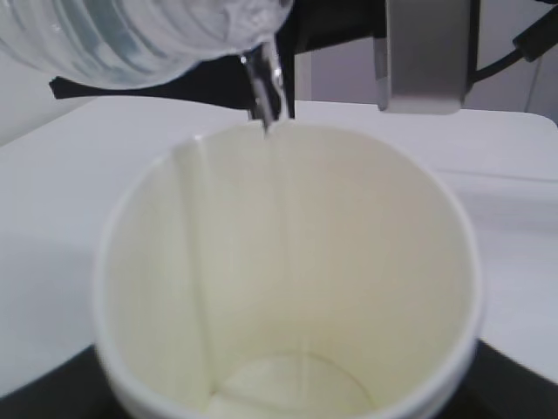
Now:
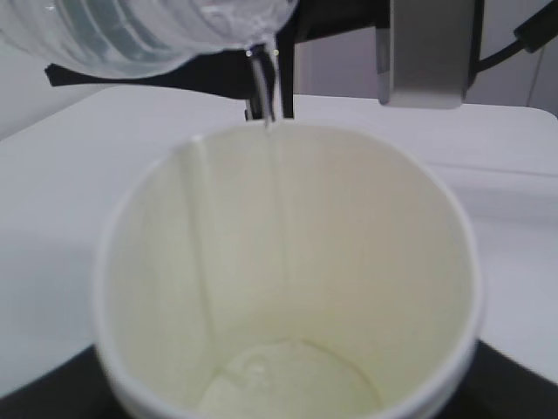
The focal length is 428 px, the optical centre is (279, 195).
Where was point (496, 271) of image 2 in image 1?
[497, 275]
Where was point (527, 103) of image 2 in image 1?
[526, 109]
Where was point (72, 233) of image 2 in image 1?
[71, 239]
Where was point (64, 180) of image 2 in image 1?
[63, 186]
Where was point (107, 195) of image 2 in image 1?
[107, 200]
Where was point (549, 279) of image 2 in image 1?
[551, 282]
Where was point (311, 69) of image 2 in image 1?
[310, 78]
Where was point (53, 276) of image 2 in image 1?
[52, 281]
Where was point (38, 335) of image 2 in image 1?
[36, 341]
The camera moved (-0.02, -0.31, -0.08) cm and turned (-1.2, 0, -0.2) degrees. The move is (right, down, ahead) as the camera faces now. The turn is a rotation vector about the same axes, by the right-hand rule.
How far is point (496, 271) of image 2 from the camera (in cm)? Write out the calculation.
Same point in image 1: (497, 275)
Lens distortion: small
Corrected for the turn = (497, 275) rotated by (1.2, 0, 0.2) degrees = (496, 267)
Parallax in y = 267 − 271 = -4 px, too small to triangulate
Depth by eye ≈ 26.5 cm
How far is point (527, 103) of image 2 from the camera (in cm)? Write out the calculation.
Same point in image 1: (526, 109)
Lens distortion: small
Corrected for the turn = (526, 109) rotated by (1.2, 0, 0.2) degrees = (527, 101)
Parallax in y = 101 − 103 = -2 px, too small to triangulate
Depth by eye ≈ 150.5 cm
